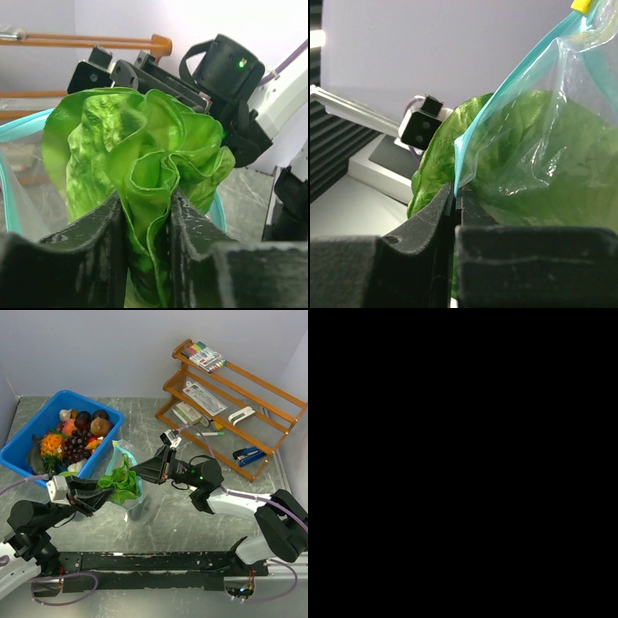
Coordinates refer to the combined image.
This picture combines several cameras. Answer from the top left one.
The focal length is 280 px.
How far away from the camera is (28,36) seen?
1.967 ft

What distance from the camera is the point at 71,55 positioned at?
3.001 ft

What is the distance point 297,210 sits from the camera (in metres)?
0.464

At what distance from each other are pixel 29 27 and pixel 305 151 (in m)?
0.739

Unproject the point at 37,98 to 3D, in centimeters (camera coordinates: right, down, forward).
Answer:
(-27.2, -12.9, 65.0)

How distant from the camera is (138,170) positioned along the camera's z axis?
12.2cm

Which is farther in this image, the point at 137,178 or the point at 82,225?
the point at 137,178

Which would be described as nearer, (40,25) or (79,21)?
(40,25)

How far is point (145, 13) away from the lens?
774mm

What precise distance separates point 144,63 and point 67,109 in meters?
0.123

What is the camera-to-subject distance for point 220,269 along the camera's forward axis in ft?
0.106

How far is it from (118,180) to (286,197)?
1.445 ft

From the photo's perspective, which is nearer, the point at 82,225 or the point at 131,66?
the point at 82,225

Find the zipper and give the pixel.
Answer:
(6, 131)

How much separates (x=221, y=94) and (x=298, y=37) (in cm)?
46.0

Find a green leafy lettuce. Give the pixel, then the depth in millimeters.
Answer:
(141,144), 135 millimeters

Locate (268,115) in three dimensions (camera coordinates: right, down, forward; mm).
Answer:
(142, -47, 338)

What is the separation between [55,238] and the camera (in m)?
0.074

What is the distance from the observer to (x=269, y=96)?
33.9cm
